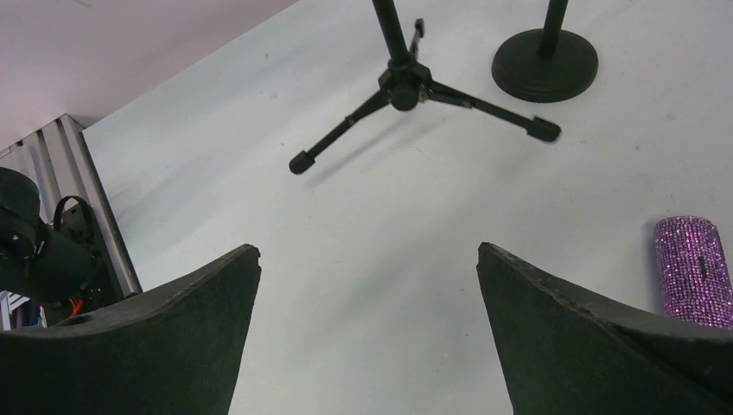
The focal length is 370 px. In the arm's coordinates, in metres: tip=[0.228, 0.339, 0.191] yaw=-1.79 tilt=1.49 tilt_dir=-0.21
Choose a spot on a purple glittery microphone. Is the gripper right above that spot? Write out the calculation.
Purple glittery microphone: pixel (691, 258)
Where the gripper would land: (415, 354)
Error right in the picture ≈ 0.199 m
Error up in the picture ≈ 0.044 m
Picture right, in the arm's axes = (cos(yaw), sin(yaw)) = (cos(-1.79), sin(-1.79)) = (-0.217, -0.976)
Picture up, in the arm's axes = (-sin(yaw), cos(yaw)) = (0.976, -0.217)
Move = error right × picture right + error up × picture up = 0.199 × (-0.217, -0.976) + 0.044 × (0.976, -0.217) = (0.000, -0.204) m
Target = tip + move = (0.228, 0.339) + (0.000, -0.204) = (0.228, 0.135) m
Distance to move = √(0.000² + (-0.204)²) = 0.204 m
Lined up (within 0.02 m)? 0.204 ≥ 0.02, so no
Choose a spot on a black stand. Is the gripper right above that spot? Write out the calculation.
Black stand: pixel (545, 60)
Where the gripper would land: (415, 354)
Error right in the picture ≈ 0.168 m
Error up in the picture ≈ 0.291 m
Picture right, in the arm's axes = (cos(yaw), sin(yaw)) = (cos(-1.79), sin(-1.79)) = (-0.217, -0.976)
Picture up, in the arm's axes = (-sin(yaw), cos(yaw)) = (0.976, -0.217)
Move = error right × picture right + error up × picture up = 0.168 × (-0.217, -0.976) + 0.291 × (0.976, -0.217) = (0.248, -0.227) m
Target = tip + move = (0.228, 0.339) + (0.248, -0.227) = (0.476, 0.112) m
Distance to move = √(0.248² + (-0.227)²) = 0.336 m
Lined up (within 0.02 m)? 0.336 ≥ 0.02, so no
